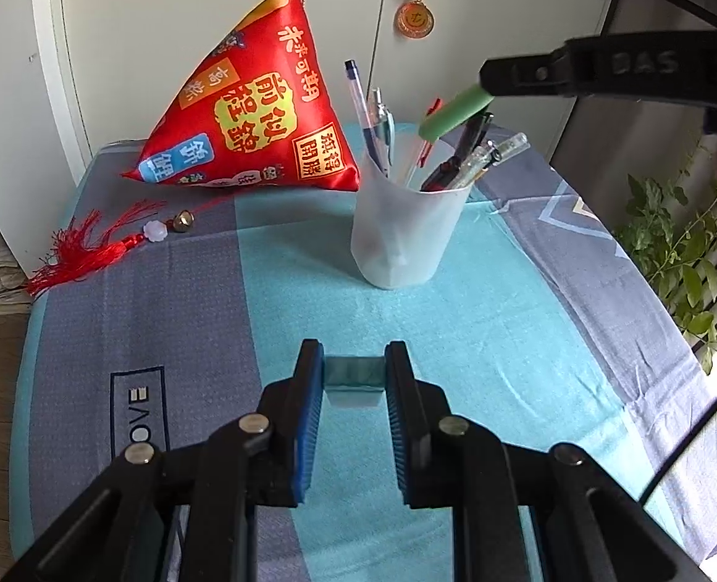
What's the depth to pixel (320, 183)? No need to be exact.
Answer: roughly 0.34 m
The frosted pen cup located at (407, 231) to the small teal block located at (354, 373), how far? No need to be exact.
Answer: roughly 0.14 m
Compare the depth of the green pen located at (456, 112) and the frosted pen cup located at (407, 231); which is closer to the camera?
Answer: the green pen
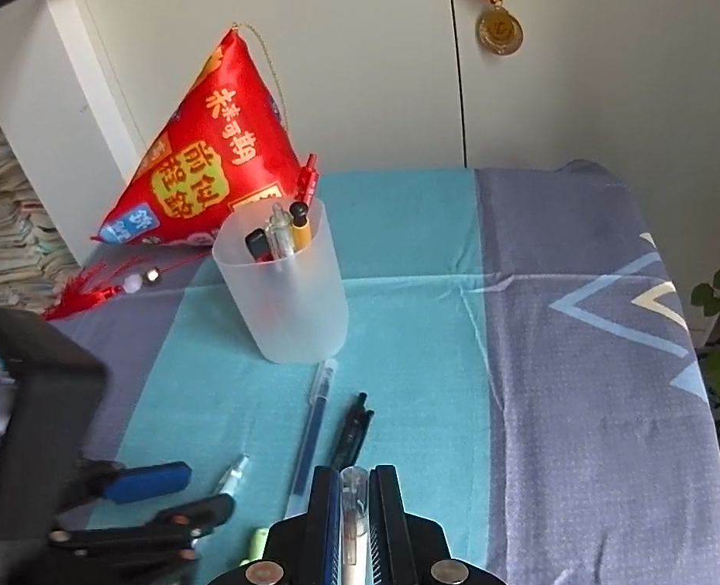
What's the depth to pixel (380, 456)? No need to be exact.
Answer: roughly 0.26 m
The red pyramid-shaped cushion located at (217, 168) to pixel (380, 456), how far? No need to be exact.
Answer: roughly 0.25 m
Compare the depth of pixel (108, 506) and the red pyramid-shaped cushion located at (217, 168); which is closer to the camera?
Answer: pixel (108, 506)
